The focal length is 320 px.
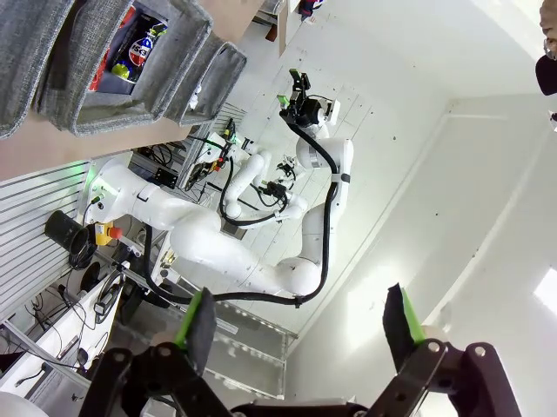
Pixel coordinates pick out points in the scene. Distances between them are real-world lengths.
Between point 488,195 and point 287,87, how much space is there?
94.73 inches

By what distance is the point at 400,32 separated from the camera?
2450 mm

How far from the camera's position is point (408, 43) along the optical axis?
8.491 ft

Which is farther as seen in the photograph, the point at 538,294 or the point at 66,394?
the point at 538,294

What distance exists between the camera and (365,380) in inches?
94.32

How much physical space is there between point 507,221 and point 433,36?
1605 mm

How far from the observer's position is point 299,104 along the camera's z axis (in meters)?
0.870

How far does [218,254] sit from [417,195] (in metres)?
2.912

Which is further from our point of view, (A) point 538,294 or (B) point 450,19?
(B) point 450,19

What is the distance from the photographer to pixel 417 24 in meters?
2.110

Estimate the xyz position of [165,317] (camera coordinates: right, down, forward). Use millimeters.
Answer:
(-1479, 1324, 3667)

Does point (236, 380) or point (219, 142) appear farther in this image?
point (236, 380)

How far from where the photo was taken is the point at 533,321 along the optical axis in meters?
1.247

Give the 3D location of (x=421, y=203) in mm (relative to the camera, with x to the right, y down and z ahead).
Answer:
(1435, -97, 3047)

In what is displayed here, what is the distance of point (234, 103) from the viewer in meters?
3.509

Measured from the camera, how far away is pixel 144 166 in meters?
1.929

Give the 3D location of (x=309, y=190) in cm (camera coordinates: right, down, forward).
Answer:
(31.6, -26.5, 370.2)

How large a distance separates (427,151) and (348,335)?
2287 millimetres

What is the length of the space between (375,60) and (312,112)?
114.62 inches

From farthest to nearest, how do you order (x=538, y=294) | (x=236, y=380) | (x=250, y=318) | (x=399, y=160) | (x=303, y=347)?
(x=250, y=318), (x=303, y=347), (x=399, y=160), (x=236, y=380), (x=538, y=294)

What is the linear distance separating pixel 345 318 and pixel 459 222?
5.689 feet

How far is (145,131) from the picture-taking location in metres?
0.677

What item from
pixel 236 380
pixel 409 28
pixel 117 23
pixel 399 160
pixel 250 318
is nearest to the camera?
pixel 117 23
